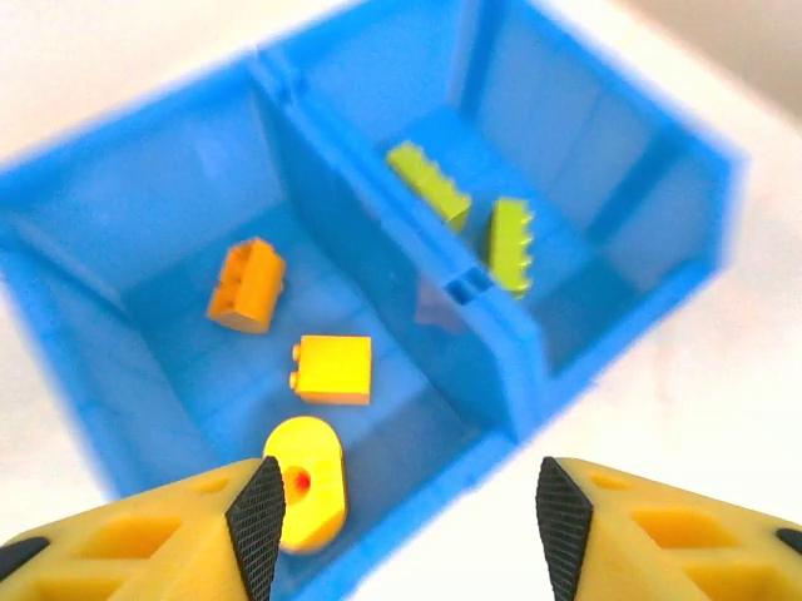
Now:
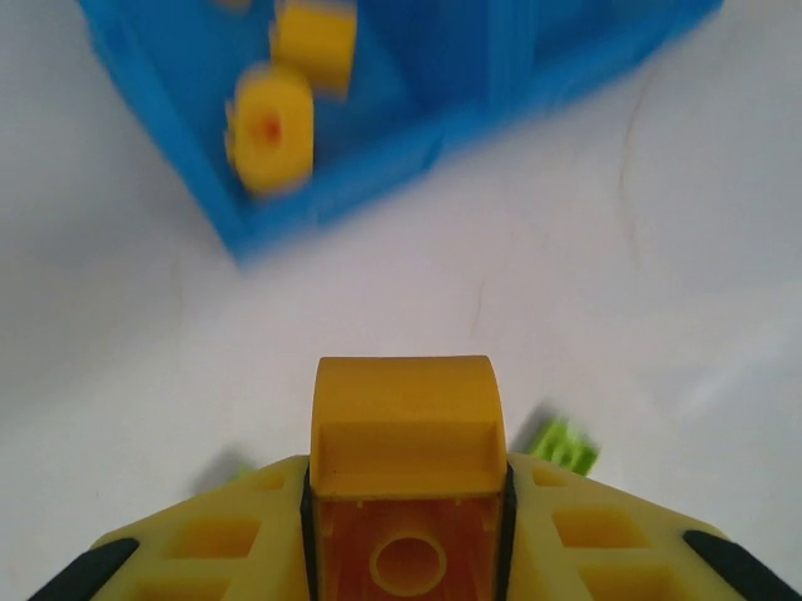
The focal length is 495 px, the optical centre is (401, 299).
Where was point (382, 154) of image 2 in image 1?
[418, 509]
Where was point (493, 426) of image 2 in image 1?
moved
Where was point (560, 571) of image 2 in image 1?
on the gripper
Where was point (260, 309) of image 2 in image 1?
out of view
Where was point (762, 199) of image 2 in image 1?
out of view
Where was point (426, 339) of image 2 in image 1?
out of view
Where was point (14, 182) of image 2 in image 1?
hidden
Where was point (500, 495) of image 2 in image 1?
on the gripper
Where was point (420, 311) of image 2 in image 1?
out of view
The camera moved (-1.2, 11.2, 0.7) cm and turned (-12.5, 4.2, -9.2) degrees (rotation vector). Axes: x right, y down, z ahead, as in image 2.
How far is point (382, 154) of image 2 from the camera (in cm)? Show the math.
Same point in image 1: (418, 509)
Lens distortion: small
With the camera's turn undone = (418, 509) rotated by (12.5, -4.2, 9.2) degrees = (358, 389)
Disparity in y = 389 - 154 = 235 px
Pixels from centre = 389 - 299 = 90 px
Depth = (focal length * move down - pixels from centre * move ahead) / disparity = (495 * 11.2 - 90 * 0.7) / 235 = (5544 - 63) / 235 = 5481 / 235 = 23.3 cm
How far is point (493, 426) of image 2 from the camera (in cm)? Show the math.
Same point in image 1: it moved, so can't triangulate
Estimated depth ≈ 8.0 cm
